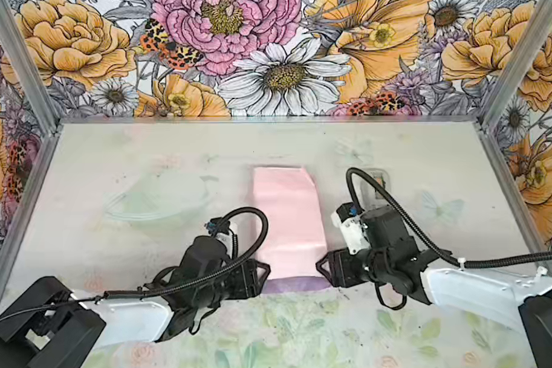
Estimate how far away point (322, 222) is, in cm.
94.9
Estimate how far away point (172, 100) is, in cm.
124.7
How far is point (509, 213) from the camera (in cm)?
107.2
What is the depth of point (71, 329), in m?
0.465
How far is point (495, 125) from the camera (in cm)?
127.3
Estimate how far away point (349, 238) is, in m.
0.841
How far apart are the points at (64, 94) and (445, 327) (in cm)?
106.6
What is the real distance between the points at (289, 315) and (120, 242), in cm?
39.7
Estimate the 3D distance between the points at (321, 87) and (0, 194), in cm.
81.9
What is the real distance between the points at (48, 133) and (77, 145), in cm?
12.7
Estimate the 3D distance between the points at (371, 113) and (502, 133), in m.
0.349
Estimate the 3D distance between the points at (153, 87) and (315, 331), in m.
0.728
